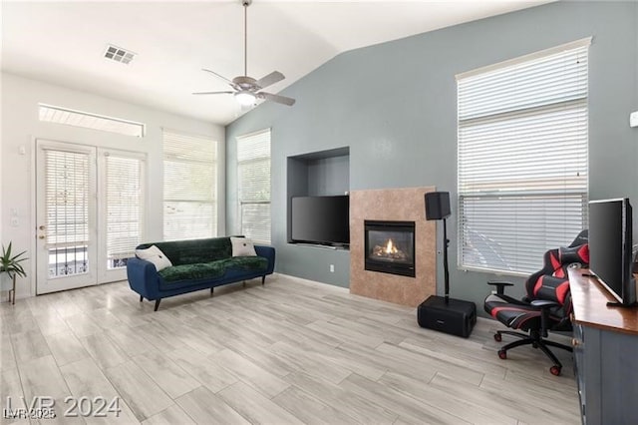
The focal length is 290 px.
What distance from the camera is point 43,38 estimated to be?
358cm

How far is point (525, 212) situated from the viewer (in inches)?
128

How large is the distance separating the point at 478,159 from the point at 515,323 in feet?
6.45

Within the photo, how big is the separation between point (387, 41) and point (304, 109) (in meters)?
1.77

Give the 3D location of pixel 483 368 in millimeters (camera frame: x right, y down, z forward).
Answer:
(1428, 1350, 2467)

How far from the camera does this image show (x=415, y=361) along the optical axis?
258 cm

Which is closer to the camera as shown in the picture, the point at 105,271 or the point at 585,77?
the point at 585,77

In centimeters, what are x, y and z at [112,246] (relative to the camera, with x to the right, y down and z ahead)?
(-382, 63, 526)

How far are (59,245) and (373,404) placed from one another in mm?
5441

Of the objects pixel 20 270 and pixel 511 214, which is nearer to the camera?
pixel 511 214

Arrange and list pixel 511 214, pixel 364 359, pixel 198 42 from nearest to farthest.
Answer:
pixel 364 359, pixel 511 214, pixel 198 42

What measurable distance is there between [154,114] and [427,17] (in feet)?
17.0

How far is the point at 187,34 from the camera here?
3781 mm

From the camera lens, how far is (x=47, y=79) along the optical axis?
4465 mm

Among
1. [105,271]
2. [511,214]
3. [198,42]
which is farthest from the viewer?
[105,271]

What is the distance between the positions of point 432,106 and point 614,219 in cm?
257

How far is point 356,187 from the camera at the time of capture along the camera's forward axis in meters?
4.62

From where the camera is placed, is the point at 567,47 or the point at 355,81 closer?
the point at 567,47

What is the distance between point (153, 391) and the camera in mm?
2158

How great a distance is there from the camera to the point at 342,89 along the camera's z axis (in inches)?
186

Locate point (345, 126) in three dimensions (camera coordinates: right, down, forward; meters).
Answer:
(0.44, -1.42, 4.70)

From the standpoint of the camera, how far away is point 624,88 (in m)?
2.71

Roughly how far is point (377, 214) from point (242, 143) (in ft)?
12.4
